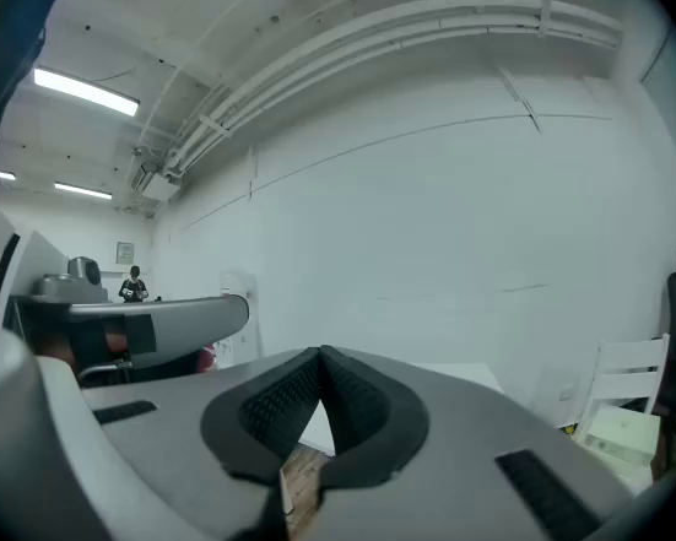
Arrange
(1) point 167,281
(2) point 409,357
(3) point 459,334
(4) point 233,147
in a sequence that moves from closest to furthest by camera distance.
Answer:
1. (3) point 459,334
2. (2) point 409,357
3. (4) point 233,147
4. (1) point 167,281

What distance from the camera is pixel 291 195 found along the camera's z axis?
1446 mm

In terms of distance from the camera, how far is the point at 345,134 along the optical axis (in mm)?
1237

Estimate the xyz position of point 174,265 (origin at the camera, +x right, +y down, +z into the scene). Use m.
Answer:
(-2.792, -0.032, 2.494)

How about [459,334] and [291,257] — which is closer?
[459,334]

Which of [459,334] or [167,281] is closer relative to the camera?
[459,334]

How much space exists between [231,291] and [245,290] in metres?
0.14

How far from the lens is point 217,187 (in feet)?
6.41

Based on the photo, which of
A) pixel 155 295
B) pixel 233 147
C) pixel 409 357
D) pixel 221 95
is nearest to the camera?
pixel 409 357

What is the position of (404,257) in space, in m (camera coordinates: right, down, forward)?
(0.399, -0.077, 1.090)

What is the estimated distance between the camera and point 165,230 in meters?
2.84

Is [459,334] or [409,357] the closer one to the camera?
[459,334]

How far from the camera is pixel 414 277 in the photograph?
1.07 metres

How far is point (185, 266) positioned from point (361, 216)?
8.901 feet

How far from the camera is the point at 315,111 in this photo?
1354 millimetres

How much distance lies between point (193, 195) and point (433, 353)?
3.55 m

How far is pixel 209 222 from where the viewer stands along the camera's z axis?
2004 millimetres

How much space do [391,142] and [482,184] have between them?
64.7 centimetres

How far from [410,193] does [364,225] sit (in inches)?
13.86

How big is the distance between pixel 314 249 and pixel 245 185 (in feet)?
3.78

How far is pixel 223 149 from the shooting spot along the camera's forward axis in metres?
1.97

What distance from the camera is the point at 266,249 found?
1550 mm

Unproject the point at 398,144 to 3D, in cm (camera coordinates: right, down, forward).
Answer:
(42.8, -84.8, 107.8)
